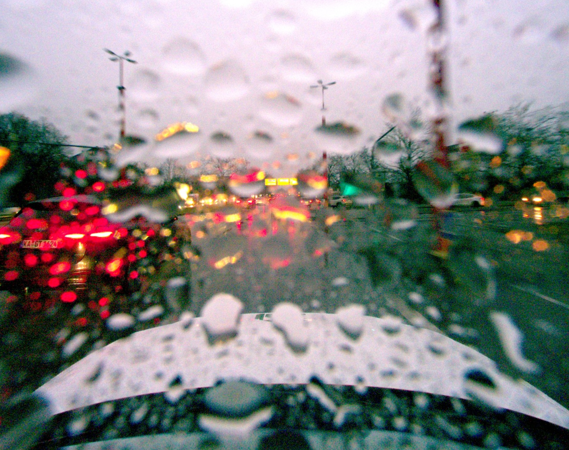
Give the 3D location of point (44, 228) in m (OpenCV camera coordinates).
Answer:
(-2.83, 0.03, 3.59)

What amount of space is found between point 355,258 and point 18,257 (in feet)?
20.8

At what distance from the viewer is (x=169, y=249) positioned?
6.63m

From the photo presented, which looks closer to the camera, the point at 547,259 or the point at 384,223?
the point at 547,259

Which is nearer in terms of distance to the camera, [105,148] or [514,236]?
[514,236]

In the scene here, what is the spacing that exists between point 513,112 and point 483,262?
36.5 metres

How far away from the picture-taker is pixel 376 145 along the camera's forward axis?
97.8 feet

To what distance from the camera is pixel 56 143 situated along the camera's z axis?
20.8m

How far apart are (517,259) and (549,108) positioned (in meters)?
36.3

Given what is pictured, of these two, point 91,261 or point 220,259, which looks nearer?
point 91,261

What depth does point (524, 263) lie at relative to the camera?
701 centimetres

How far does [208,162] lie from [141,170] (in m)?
34.3

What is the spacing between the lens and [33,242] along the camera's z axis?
11.7 ft

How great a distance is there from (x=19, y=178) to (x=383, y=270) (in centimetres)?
5267

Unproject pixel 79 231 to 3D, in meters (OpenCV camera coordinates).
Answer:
(-2.50, 0.07, 3.74)

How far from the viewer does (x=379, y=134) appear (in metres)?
29.5

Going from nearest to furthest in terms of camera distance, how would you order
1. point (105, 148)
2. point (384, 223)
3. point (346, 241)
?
1. point (346, 241)
2. point (105, 148)
3. point (384, 223)

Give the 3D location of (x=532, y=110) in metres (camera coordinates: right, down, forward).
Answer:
(27.29, -12.50, 33.88)

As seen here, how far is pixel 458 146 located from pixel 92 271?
1116 centimetres

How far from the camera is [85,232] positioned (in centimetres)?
385

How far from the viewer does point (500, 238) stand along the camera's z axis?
10476 mm

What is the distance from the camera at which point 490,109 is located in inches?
385

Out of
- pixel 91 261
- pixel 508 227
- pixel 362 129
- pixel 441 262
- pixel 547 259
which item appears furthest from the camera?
pixel 362 129
